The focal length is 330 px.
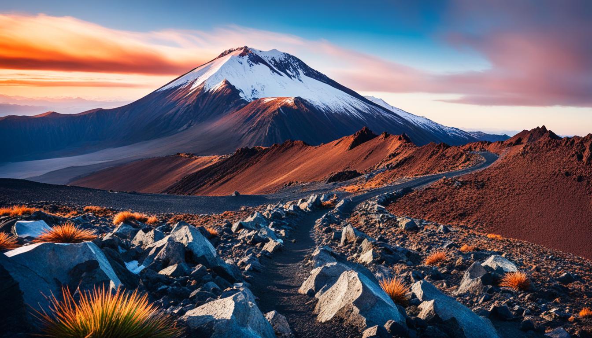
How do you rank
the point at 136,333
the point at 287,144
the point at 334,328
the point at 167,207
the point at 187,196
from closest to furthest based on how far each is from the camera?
1. the point at 136,333
2. the point at 334,328
3. the point at 167,207
4. the point at 187,196
5. the point at 287,144

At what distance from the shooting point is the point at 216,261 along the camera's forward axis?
7.91 metres

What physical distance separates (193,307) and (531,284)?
813 cm

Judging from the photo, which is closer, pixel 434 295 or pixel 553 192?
pixel 434 295

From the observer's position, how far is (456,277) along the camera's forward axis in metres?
9.81

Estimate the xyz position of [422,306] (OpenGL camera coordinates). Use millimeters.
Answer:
(2295, -2503, -6043)

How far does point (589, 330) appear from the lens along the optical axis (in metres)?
6.39

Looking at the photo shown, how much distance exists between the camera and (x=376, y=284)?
20.9 ft

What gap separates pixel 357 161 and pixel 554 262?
140 feet

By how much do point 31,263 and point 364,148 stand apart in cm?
5526

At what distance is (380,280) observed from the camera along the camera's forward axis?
7.93 meters

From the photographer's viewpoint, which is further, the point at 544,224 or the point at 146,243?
the point at 544,224

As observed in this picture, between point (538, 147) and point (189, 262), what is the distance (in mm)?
27762

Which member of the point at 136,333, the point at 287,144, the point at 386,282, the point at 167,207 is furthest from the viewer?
the point at 287,144

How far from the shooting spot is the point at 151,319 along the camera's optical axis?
386 cm

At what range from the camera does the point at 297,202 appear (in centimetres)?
2858

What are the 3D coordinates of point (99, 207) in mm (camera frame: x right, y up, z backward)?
(-13611, -2698, -23000)

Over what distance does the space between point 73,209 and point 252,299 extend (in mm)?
22292

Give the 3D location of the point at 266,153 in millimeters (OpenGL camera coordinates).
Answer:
(-6610, 3429, -75000)

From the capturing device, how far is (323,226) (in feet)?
60.8

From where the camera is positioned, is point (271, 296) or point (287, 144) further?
point (287, 144)

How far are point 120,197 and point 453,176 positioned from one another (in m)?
29.4

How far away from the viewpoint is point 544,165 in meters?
22.9
